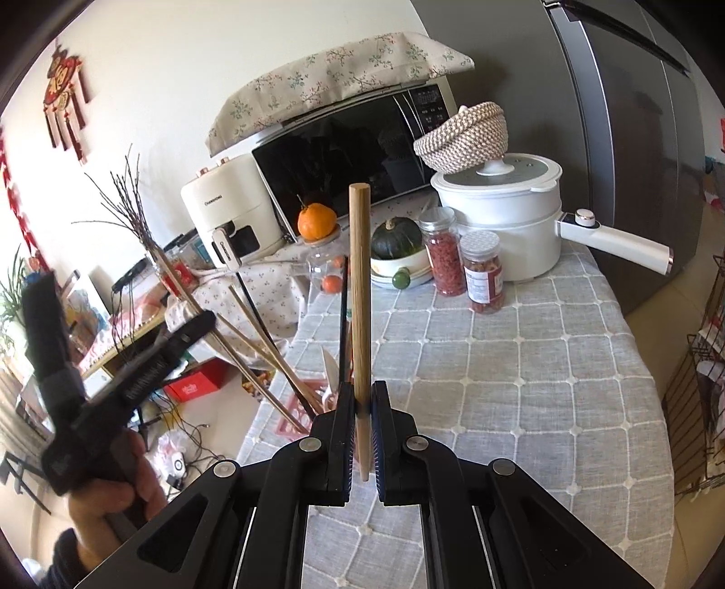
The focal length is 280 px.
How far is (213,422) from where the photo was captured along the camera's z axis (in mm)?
883

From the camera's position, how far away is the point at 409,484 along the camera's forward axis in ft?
0.22

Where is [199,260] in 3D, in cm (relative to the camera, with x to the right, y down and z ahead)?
(-50.7, -17.8, 73.6)

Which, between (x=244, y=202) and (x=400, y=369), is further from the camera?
(x=244, y=202)

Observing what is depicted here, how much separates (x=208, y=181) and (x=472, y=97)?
29.80 inches

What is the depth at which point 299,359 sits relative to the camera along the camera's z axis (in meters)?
0.49

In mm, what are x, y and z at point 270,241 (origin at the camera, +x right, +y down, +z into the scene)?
(-249, -206, 691)

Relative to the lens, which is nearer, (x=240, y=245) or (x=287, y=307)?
(x=240, y=245)

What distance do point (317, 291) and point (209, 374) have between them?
67.5 cm

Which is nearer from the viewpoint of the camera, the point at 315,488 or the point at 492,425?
the point at 315,488

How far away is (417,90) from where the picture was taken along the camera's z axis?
0.45m

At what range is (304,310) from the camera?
2.353ft

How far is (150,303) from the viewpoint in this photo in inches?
30.78

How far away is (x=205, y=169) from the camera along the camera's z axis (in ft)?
1.94

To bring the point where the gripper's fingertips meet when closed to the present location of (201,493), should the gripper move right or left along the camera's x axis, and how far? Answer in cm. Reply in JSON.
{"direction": "left", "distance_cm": 4.4}

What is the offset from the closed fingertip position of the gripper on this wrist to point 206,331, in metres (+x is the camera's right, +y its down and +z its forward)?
(-0.121, -0.027, 0.059)

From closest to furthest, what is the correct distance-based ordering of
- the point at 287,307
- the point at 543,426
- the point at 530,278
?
the point at 543,426 → the point at 530,278 → the point at 287,307

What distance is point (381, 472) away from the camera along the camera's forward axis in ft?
0.24

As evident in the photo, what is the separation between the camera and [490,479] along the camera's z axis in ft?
0.21

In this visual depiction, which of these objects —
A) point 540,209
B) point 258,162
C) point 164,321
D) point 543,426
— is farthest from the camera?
point 164,321

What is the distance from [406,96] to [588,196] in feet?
1.43

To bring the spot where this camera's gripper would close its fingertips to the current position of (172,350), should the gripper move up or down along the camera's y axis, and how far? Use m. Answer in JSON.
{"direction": "up", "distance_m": 0.019}

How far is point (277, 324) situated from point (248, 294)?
0.12 meters

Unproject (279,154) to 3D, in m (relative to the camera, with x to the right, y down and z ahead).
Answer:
(-0.180, -0.349, 0.499)

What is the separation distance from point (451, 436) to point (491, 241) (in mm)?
259

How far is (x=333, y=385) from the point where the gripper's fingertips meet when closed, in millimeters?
137

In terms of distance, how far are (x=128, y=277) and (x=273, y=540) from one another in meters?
1.24
